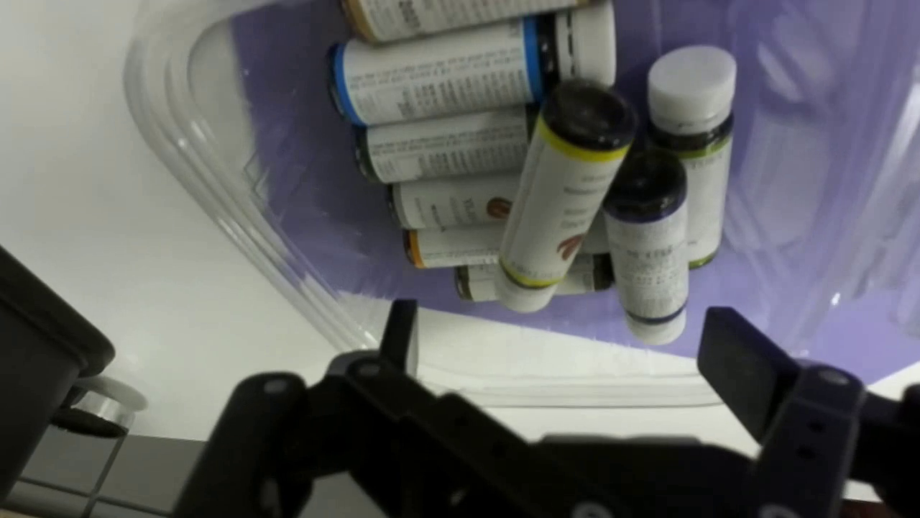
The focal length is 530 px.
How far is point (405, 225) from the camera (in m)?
0.19
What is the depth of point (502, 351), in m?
0.32
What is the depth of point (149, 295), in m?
0.32
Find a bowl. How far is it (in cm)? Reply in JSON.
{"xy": [245, 233], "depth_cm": 25.1}
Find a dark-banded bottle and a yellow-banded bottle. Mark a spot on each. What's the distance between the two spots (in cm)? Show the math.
Dark-banded bottle: at (646, 260), depth ~ 16.1 cm
Yellow-banded bottle: at (564, 202), depth ~ 13.8 cm
Difference in the image plane ~ 3.3 cm
Depth difference = 16.1 - 13.8 = 2.3 cm
Distance = sqrt(difference in the image plane**2 + depth difference**2) = sqrt(3.3**2 + 2.3**2) = 4.0 cm
